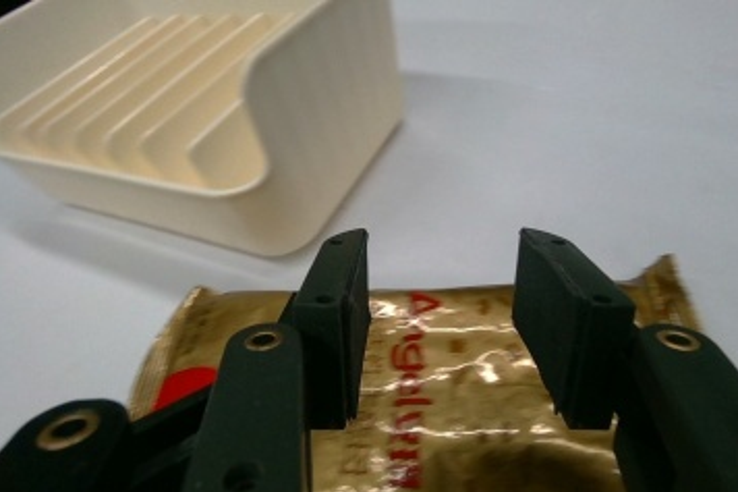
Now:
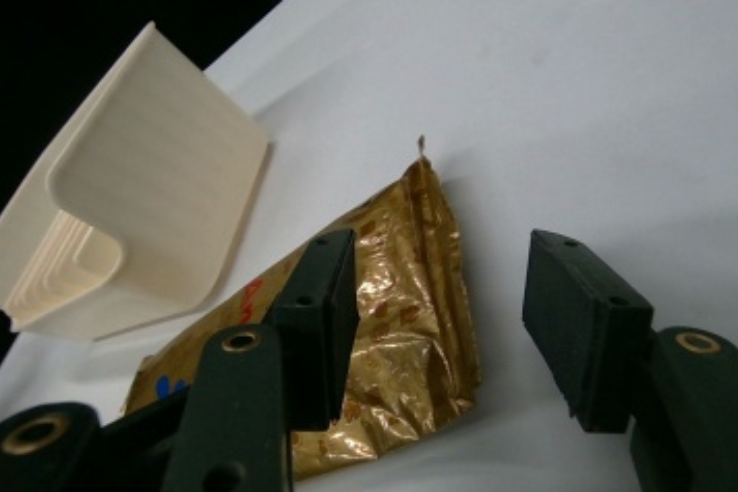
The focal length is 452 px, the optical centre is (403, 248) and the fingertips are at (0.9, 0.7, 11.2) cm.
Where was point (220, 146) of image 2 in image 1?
[373, 99]
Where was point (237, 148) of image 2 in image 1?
[381, 104]
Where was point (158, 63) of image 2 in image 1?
out of view
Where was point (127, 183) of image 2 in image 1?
[298, 98]
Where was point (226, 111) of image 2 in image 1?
[392, 65]
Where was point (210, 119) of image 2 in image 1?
[378, 61]
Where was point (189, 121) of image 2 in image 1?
[365, 55]
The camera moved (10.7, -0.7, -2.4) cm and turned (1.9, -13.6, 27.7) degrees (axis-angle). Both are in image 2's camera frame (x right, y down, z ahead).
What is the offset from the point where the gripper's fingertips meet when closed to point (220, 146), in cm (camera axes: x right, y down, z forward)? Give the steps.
Match in image 1: (373, 99)
Lens distortion: small
With the camera's turn undone = (373, 99) rotated by (-1.9, 13.6, -27.7) degrees = (415, 121)
Parallax in x = 415 - 220 = 195 px
Pixels from centre = 415 - 403 = 12 px
Depth = (focal length × move right - pixels from centre × move ahead) / parallax = (452 × 10.7 - 12 × (-2.4)) / 195 = (4836.4 - (-28.8)) / 195 = 4865.2 / 195 = 24.9 cm
Right of the camera = (x - centre x) × depth / focal length = (220 - 403) × 24.9 / 452 = -10.1 cm
Down from the camera = (y - centre y) × depth / focal length = (146 - 248) × 24.9 / 452 = -5.6 cm
Offset = (right, down, depth) - fingertips = (-10.1, -5.6, 24.9) - (0.9, 0.7, 11.2) = (-11.0, -6.3, 13.7) cm
Between the fingers? no
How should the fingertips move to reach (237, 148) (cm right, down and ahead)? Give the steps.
Match in image 1: (381, 104)
Lens distortion: small
With the camera's turn undone = (381, 104) rotated by (-1.9, 13.6, -27.7) degrees = (424, 121)
Parallax in x = 424 - 237 = 187 px
Pixels from centre = 424 - 403 = 21 px
Depth = (focal length × move right - pixels from centre × move ahead) / parallax = (452 × 10.7 - 21 × (-2.4)) / 187 = (4836.4 - (-50.4)) / 187 = 4886.8 / 187 = 26.1 cm
Right of the camera = (x - centre x) × depth / focal length = (237 - 403) × 26.1 / 452 = -9.6 cm
Down from the camera = (y - centre y) × depth / focal length = (148 - 248) × 26.1 / 452 = -5.8 cm
Offset = (right, down, depth) - fingertips = (-9.6, -5.8, 26.1) - (0.9, 0.7, 11.2) = (-10.5, -6.5, 14.9) cm
Between the fingers? no
